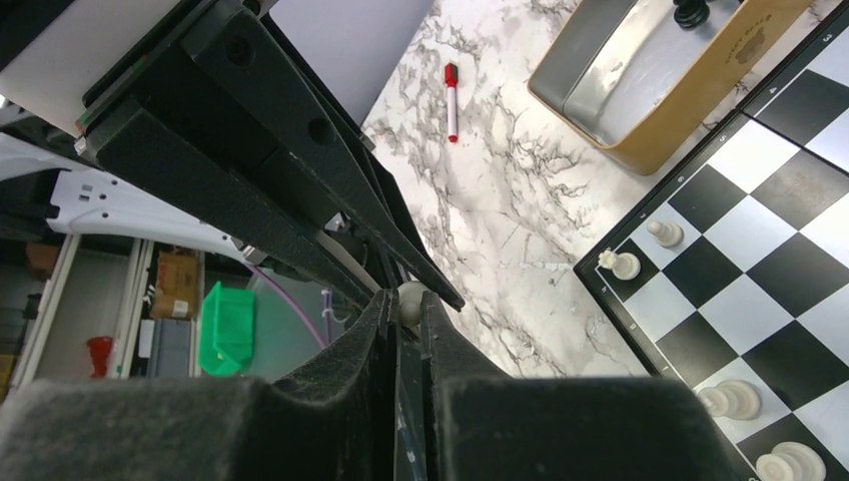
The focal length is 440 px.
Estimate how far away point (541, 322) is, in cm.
35.2
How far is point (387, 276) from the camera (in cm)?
54.0
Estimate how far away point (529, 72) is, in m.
0.427
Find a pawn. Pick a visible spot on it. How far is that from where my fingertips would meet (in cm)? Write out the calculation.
Where the fingertips would meet: at (411, 298), depth ≈ 14.9 cm
Pawn: at (729, 400), depth ≈ 22.2 cm
Ahead = object depth − fingertip depth = 22.2 − 14.9 = 7.3 cm
Right of the fingertips ≈ 16.2 cm
Down from the fingertips ≈ 6.2 cm
Total distance = √(ahead² + right² + down²) = √(7.3² + 16.2² + 6.2²) = 18.8 cm
